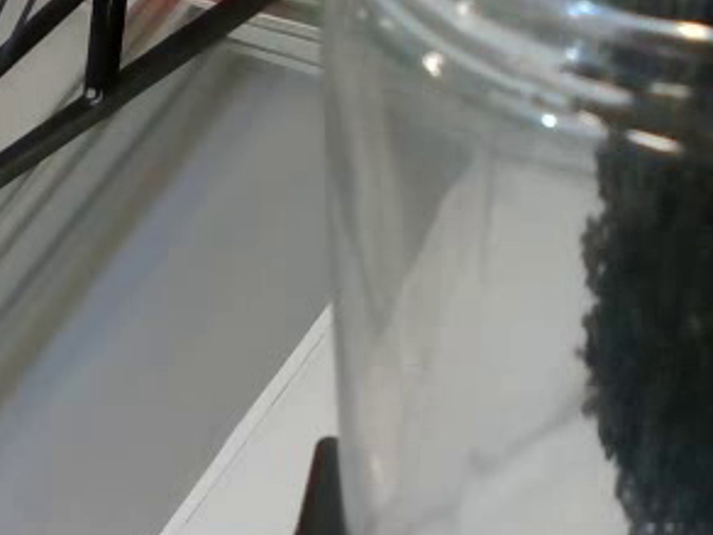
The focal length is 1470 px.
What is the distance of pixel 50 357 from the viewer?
1009mm

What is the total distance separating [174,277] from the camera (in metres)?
0.968

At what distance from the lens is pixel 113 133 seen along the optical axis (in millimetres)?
1040

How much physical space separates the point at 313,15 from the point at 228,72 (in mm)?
152

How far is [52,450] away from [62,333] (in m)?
0.098

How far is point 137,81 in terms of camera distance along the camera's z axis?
740 mm

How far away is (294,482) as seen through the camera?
798 millimetres

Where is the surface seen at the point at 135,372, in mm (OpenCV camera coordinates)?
(-141, 67, 938)

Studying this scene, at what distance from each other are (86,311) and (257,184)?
0.154 metres

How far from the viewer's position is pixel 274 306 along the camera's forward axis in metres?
0.887

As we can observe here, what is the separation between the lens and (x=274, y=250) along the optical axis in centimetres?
91.7

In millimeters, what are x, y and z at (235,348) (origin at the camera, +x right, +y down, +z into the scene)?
(-73, 49, 888)

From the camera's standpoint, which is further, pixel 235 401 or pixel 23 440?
pixel 23 440

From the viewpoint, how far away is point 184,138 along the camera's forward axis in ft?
3.435

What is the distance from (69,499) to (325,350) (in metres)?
0.202
